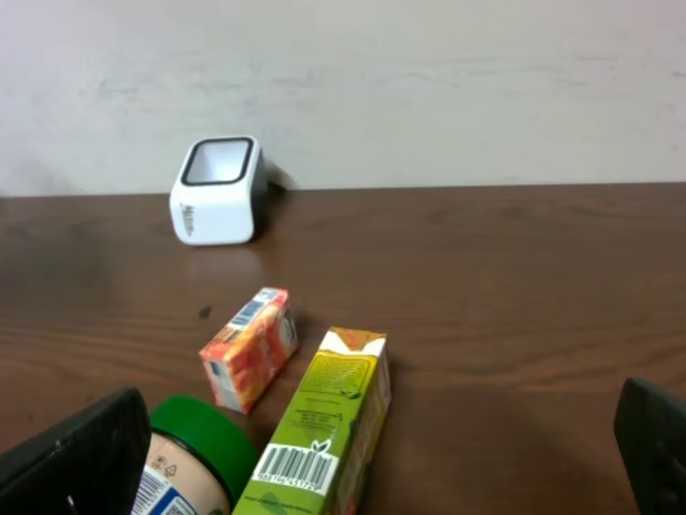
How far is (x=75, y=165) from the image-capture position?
674 millimetres

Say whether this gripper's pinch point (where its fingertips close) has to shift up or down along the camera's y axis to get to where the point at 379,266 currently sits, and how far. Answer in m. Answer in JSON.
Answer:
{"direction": "up", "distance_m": 0.025}

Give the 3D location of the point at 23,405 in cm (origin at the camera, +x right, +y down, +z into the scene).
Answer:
(-22.4, 10.4, 34.0)

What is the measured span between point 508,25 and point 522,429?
1.394 feet

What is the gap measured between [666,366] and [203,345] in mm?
341

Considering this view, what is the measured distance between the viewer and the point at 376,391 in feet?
0.870

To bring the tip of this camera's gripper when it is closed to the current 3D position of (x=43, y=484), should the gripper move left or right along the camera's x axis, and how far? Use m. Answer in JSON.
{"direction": "left", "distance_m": 0.049}

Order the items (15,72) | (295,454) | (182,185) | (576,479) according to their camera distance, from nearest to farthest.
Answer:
1. (295,454)
2. (576,479)
3. (182,185)
4. (15,72)

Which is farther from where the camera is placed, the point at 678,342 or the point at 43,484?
the point at 678,342

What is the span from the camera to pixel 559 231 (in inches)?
18.70

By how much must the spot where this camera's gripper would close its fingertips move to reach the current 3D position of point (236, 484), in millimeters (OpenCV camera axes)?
(-56, 73, 128)

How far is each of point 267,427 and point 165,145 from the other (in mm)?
463

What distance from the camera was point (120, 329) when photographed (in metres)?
0.407

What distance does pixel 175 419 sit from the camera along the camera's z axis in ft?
0.757

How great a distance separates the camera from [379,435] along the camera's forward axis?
0.932 feet

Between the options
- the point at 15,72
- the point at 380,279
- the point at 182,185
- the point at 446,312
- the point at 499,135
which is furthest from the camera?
the point at 15,72

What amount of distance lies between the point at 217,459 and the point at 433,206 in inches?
15.92

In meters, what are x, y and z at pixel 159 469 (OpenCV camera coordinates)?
(-0.081, 0.094, 0.211)

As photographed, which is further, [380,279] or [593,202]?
[593,202]

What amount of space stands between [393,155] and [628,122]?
28.2 centimetres

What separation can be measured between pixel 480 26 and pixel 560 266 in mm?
278

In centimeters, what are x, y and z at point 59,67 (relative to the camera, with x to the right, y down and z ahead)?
(-35.3, -23.7, 59.9)

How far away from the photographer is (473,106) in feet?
1.783

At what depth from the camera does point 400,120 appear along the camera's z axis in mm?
566

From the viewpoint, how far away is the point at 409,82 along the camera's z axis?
0.540 meters

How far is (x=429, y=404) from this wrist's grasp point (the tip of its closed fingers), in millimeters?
221

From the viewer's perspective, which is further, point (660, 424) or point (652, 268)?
point (652, 268)
